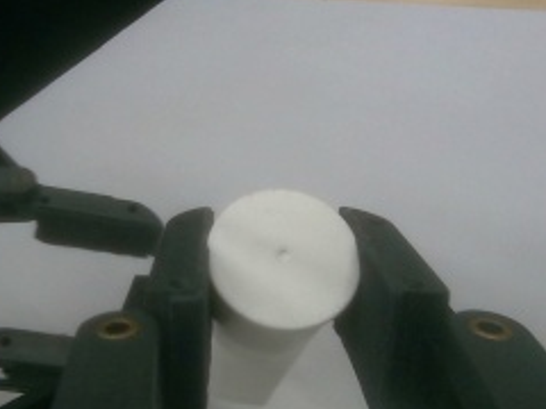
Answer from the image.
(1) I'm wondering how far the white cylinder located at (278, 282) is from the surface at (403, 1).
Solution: 39.4 centimeters
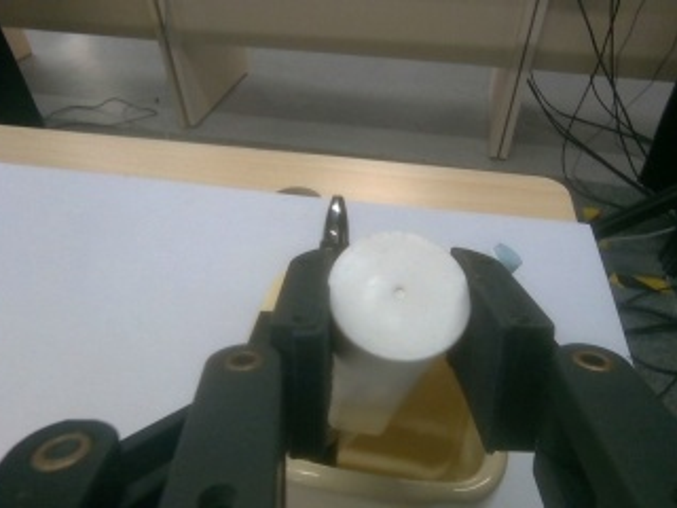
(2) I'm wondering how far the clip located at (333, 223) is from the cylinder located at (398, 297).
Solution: 8.1 centimeters
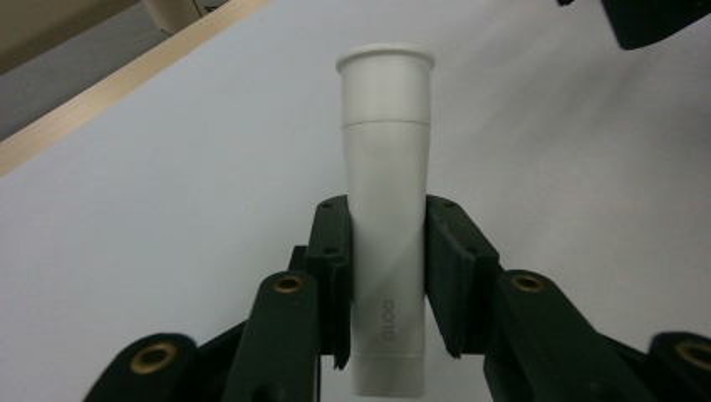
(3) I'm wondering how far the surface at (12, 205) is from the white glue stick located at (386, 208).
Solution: 30.2 centimeters
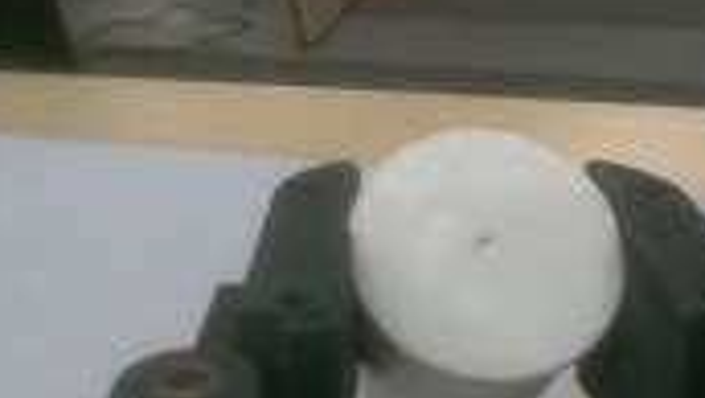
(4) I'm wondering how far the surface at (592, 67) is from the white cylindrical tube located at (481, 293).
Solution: 173.0 centimeters
